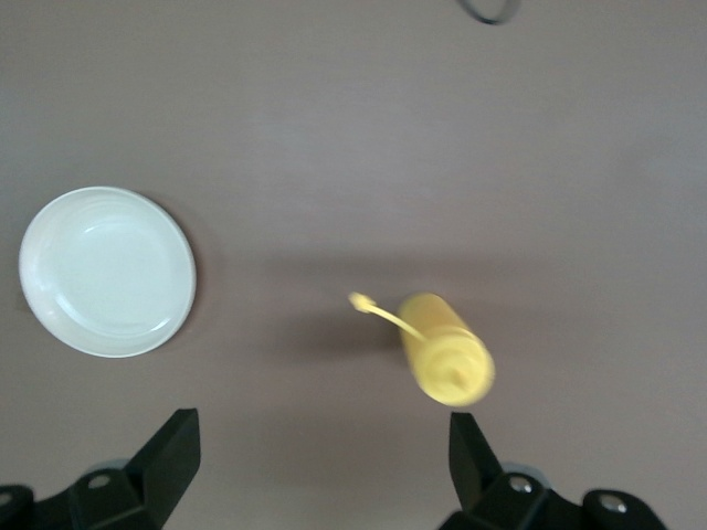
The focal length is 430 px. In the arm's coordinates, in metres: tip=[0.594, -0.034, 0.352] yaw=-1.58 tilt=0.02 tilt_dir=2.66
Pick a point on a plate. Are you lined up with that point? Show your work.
Plate: at (108, 271)
Spot straight below the gripper: (346, 278)
Error right in the picture ≈ -0.282 m
Error up in the picture ≈ 0.013 m
Picture right, in the arm's axes = (cos(yaw), sin(yaw)) = (cos(-1.58), sin(-1.58)) = (-0.009, -1.000)
Picture up, in the arm's axes = (-sin(yaw), cos(yaw)) = (1.000, -0.009)
Move = error right × picture right + error up × picture up = -0.282 × (-0.009, -1.000) + 0.013 × (1.000, -0.009) = (0.016, 0.282) m
New position = tip + move = (0.594, -0.034) + (0.016, 0.282) = (0.610, 0.248) m
Distance to move = √(0.016² + 0.282²) = 0.282 m
Lined up (within 0.02 m)? 0.282 ≥ 0.02, so no
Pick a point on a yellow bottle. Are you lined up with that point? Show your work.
Yellow bottle: at (450, 361)
Spot straight below the gripper: (346, 278)
Error right in the picture ≈ 0.088 m
Error up in the picture ≈ -0.044 m
Picture right, in the arm's axes = (cos(yaw), sin(yaw)) = (cos(-1.58), sin(-1.58)) = (-0.009, -1.000)
Picture up, in the arm's axes = (-sin(yaw), cos(yaw)) = (1.000, -0.009)
Move = error right × picture right + error up × picture up = 0.088 × (-0.009, -1.000) + (-0.044) × (1.000, -0.009) = (-0.045, -0.088) m
New position = tip + move = (0.594, -0.034) + (-0.045, -0.088) = (0.549, -0.122) m
Distance to move = √((-0.045)² + (-0.088)²) = 0.099 m
Lined up (within 0.02 m)? 0.099 ≥ 0.02, so no
